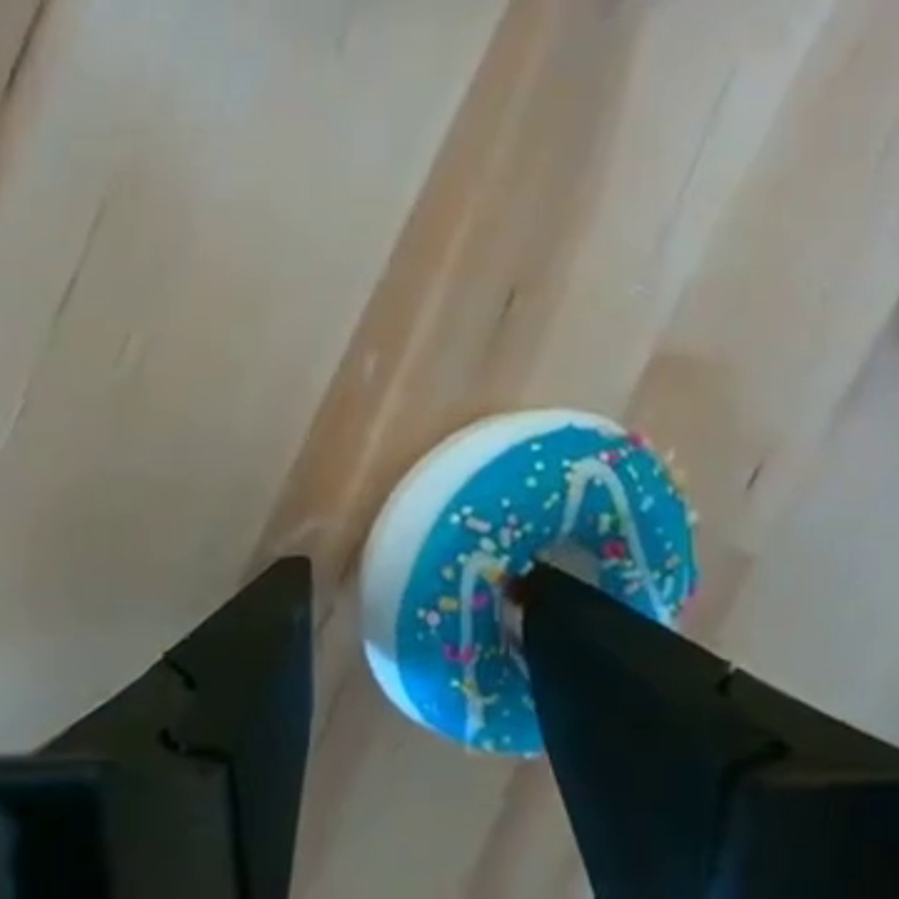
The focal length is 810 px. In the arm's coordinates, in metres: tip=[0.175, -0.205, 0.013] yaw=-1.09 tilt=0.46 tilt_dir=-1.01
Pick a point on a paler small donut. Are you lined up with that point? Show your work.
Paler small donut: pixel (540, 478)
Spot straight below the gripper: (428, 595)
Error right in the picture ~ 0.019 m
Error up in the picture ~ 0.014 m
Picture right, in the arm's axes = (cos(yaw), sin(yaw)) = (cos(-1.09), sin(-1.09)) = (0.462, -0.887)
Picture up, in the arm's axes = (-sin(yaw), cos(yaw)) = (0.887, 0.462)
Move = error right * picture right + error up * picture up = 0.019 * (0.462, -0.887) + 0.014 * (0.887, 0.462) = (0.021, -0.010) m
Goal = tip + move = (0.175, -0.205) + (0.021, -0.010) = (0.196, -0.215) m
Distance to move = sqrt(0.021**2 + (-0.010)**2) = 0.023 m
Lined up (within 0.02 m)? 0.023 >= 0.02, so no
